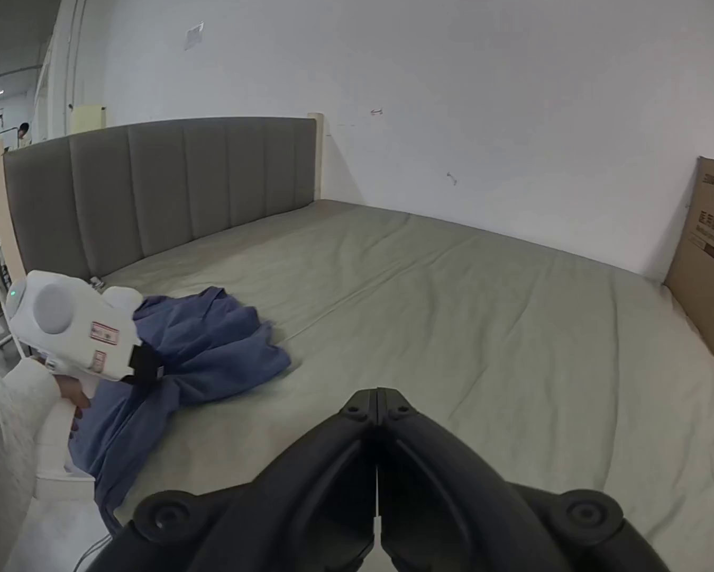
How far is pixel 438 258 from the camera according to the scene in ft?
2.47

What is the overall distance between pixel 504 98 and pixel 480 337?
2.788 feet

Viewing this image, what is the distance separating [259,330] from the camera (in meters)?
0.44

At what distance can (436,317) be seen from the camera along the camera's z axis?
0.52 m

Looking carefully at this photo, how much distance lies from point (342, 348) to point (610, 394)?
0.43 metres

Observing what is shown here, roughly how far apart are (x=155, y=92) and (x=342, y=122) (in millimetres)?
1818

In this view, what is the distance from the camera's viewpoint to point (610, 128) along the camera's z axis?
0.66m

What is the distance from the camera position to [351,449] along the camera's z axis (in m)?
0.08

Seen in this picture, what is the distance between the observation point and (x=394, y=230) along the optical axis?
0.93 m

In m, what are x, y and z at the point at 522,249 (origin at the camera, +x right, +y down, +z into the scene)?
(0.535, -0.115, 0.867)

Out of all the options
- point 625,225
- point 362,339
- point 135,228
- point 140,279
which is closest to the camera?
point 362,339

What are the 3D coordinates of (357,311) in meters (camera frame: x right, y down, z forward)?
(0.001, 0.045, 0.531)

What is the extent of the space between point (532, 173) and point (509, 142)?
0.441 feet

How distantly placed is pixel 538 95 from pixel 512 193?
364 mm

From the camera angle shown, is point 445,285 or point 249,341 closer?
point 249,341

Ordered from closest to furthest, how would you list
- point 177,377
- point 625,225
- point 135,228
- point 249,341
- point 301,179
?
point 177,377 < point 249,341 < point 135,228 < point 625,225 < point 301,179

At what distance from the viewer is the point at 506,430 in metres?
0.31

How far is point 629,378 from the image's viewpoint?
0.35 metres

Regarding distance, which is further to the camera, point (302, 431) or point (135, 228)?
point (135, 228)

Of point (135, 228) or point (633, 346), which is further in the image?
point (135, 228)

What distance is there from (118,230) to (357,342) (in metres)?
0.65

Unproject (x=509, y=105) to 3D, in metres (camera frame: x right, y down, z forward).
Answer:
(0.513, -0.613, 0.810)

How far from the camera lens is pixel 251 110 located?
1.33 meters
